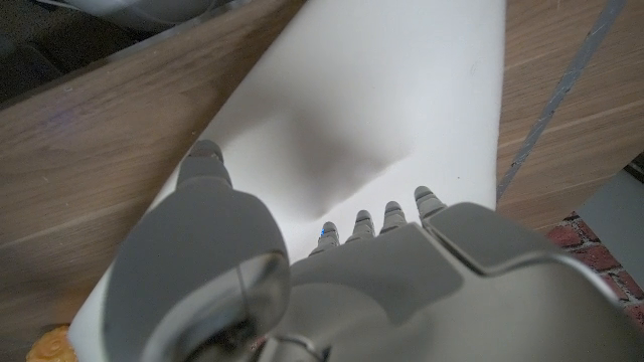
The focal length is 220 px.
Weighing the spot at (561, 200) against the spot at (552, 81) for camera distance, the nearer is the spot at (552, 81).
The image puts the spot at (193, 62) at a depth of 160 millimetres.
The depth at the spot at (124, 96) is 167 millimetres.
The actual distance between the spot at (110, 73) and the spot at (222, 50) is close to 79 millimetres.
The distance from the camera to the spot at (65, 300) is 375 millimetres.
